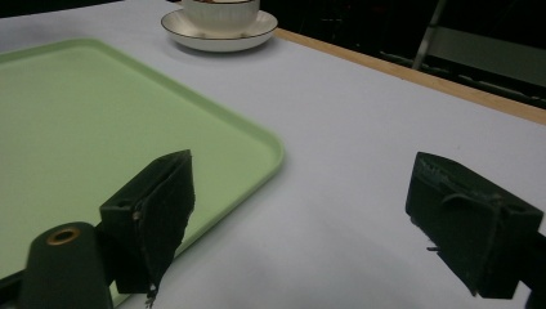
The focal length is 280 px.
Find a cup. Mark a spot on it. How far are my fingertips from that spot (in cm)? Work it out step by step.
Where the fingertips would meet: pixel (294, 170), depth ≈ 11.2 cm
Cup: pixel (222, 17), depth ≈ 38.0 cm
Forward = object depth - fingertip depth = 38.0 - 11.2 = 26.8 cm
Right of the fingertips ≈ -7.7 cm
Down from the fingertips ≈ -19.3 cm
Distance = √(forward² + right² + down²) = √(26.8² + (-7.7)² + (-19.3)²) = 33.9 cm
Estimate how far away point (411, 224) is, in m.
0.200
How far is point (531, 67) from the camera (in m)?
1.318
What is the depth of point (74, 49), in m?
0.389
